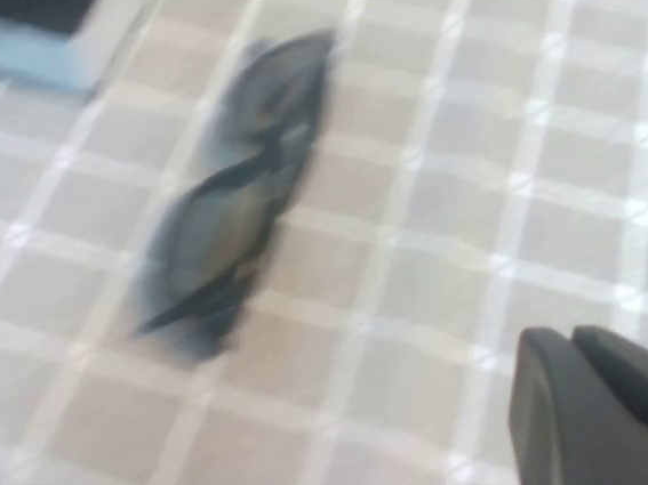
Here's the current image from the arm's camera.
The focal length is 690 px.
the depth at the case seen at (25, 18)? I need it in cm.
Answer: Somewhere near 28.7 cm.
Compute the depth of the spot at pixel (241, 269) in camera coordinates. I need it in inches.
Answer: Approximately 10.7 in.
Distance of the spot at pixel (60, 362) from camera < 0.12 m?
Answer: No.
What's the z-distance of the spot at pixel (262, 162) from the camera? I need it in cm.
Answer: 29.9 cm from the camera.
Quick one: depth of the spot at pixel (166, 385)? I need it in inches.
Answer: Estimated at 9.8 in.
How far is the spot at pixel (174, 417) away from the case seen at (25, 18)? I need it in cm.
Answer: 17.7 cm or so.
